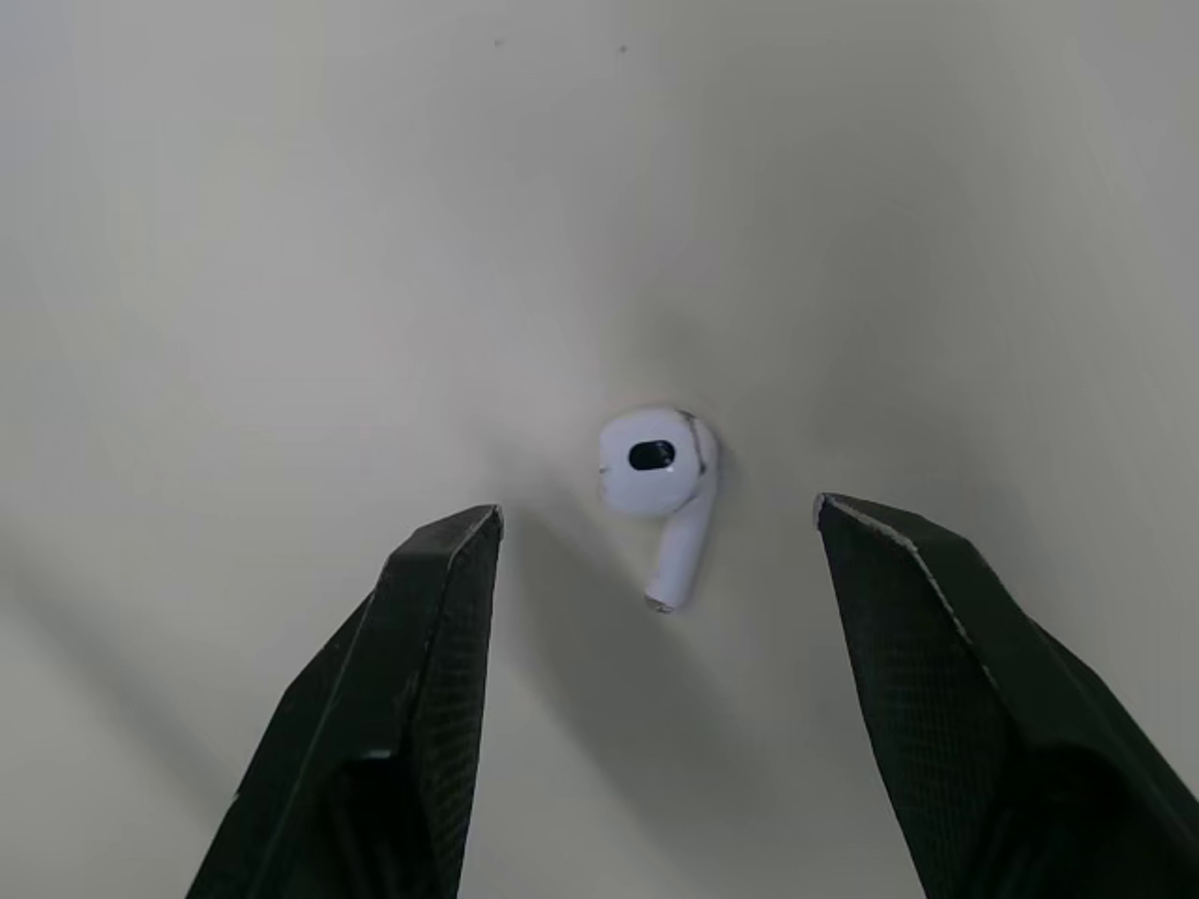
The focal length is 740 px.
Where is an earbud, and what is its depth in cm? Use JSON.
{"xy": [660, 454], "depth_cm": 10.5}
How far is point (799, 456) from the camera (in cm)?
10.8
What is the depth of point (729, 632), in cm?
11.5
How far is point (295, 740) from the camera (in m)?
0.062
